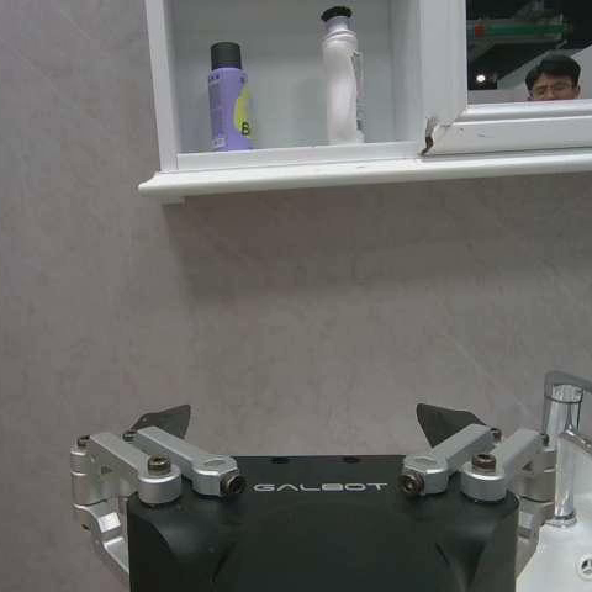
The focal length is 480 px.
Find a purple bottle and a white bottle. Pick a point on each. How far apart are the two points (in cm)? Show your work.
Purple bottle: at (230, 93), depth ~ 51.5 cm
White bottle: at (339, 43), depth ~ 50.5 cm
Difference across the image ~ 12.6 cm
Depth difference = 51.5 - 50.5 = 1.0 cm
Distance = sqrt(difference across the image**2 + depth difference**2) = sqrt(12.6**2 + 1.0**2) = 12.6 cm
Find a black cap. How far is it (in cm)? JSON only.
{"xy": [226, 54], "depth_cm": 51.5}
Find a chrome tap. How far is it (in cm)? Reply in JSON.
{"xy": [564, 389], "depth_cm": 56.5}
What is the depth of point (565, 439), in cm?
57.5
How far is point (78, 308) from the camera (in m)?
0.604
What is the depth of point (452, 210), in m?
0.619
